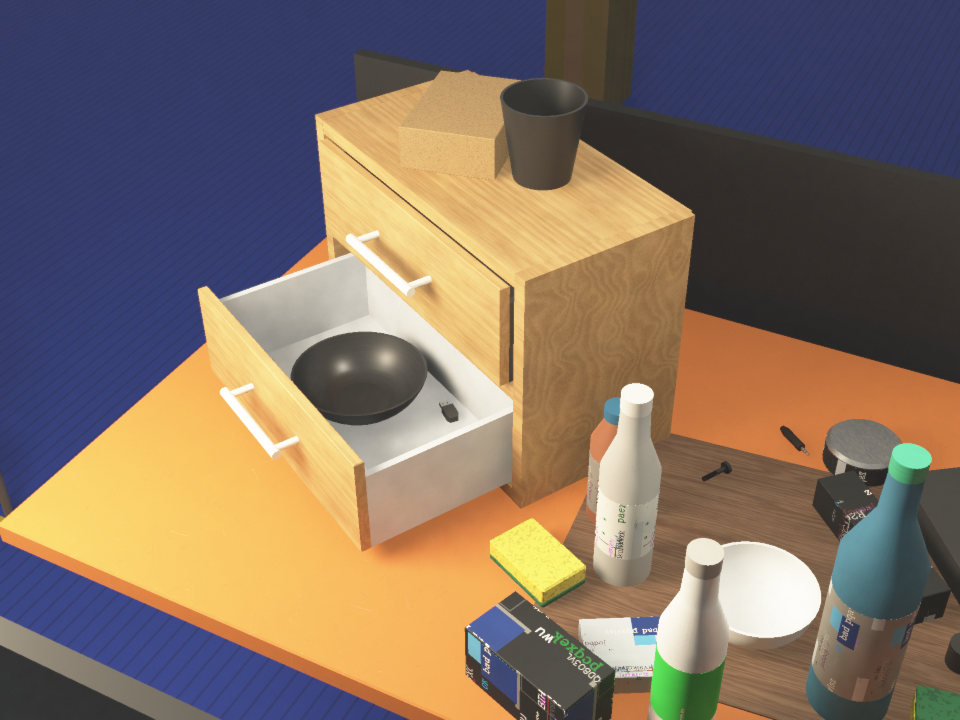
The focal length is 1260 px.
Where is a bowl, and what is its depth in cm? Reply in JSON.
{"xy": [360, 376], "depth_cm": 152.8}
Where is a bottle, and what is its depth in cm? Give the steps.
Position in the image: (691, 641)
Opposite edges: (658, 626), (728, 635)
Size in the image = √((728 − 658)² + (635 − 626)²) = 71 px
True size ≈ 5.9 cm
Depth = focal length × true size / size in the image = 1260 × 5.9 / 71 = 104.7 cm
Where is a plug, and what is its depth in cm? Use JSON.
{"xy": [793, 439], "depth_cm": 145.8}
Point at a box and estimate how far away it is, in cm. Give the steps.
Position in the image: (536, 665)
Opposite edges: (507, 711), (568, 634)
Size in the image = √((568 − 507)² + (711 − 634)²) = 98 px
True size ≈ 9.2 cm
Depth = focal length × true size / size in the image = 1260 × 9.2 / 98 = 118.3 cm
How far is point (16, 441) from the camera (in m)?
2.91
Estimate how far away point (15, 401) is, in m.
3.03
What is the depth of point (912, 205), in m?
1.51
